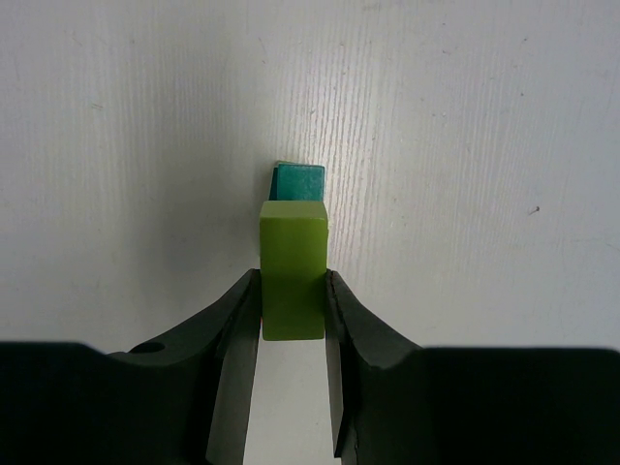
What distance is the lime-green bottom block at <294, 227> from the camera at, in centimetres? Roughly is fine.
13 centimetres.
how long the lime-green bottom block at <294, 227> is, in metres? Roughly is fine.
0.05 metres.
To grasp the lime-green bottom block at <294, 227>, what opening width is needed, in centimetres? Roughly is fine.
2 centimetres.
